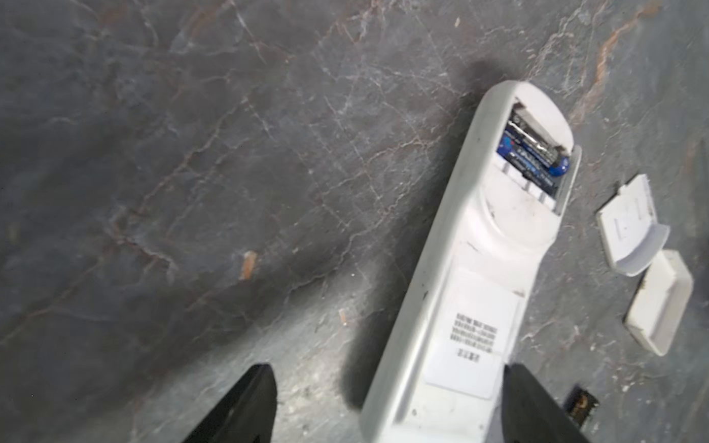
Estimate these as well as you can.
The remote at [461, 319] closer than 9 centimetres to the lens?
No

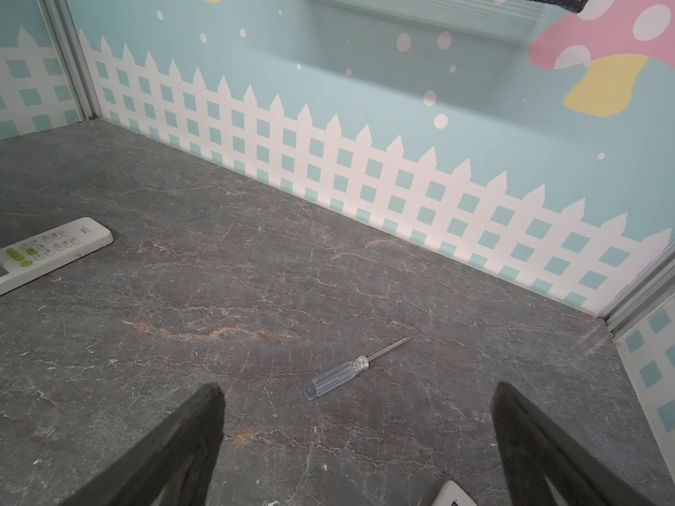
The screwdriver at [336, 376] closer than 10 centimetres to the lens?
No

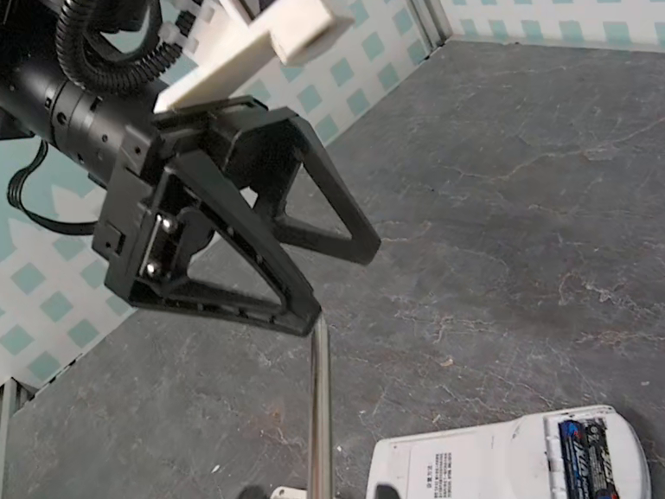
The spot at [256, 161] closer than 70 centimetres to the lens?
Yes

